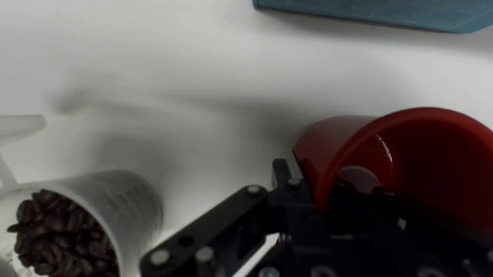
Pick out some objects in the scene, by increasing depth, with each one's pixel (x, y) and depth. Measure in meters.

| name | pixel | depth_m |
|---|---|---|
| coffee bean | [45, 197] | 0.157 |
| coffee bean | [53, 205] | 0.158 |
| coffee bean | [25, 213] | 0.158 |
| coffee bean | [54, 222] | 0.159 |
| white cup | [129, 210] | 0.159 |
| coffee bean | [38, 230] | 0.160 |
| coffee bean | [39, 245] | 0.160 |
| coffee bean | [21, 228] | 0.160 |
| coffee bean | [64, 242] | 0.161 |
| coffee bean | [50, 257] | 0.161 |
| coffee bean | [55, 249] | 0.161 |
| coffee bean | [81, 248] | 0.162 |
| coffee bean | [94, 235] | 0.163 |

